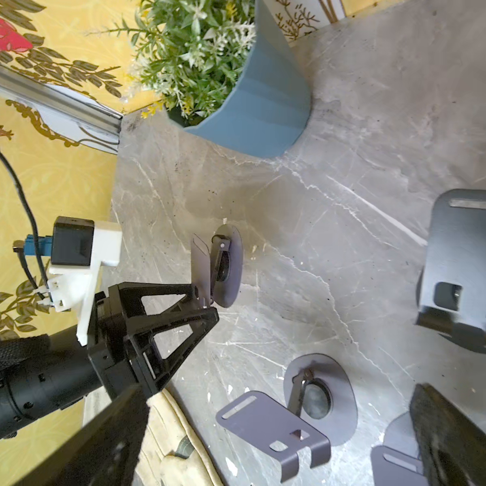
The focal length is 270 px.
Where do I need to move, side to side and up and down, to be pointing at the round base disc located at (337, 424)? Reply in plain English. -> Needs 2.4 in to the right and 7.2 in down to point at the round base disc located at (337, 424).
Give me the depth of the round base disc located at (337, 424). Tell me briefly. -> Approximately 10.8 in.
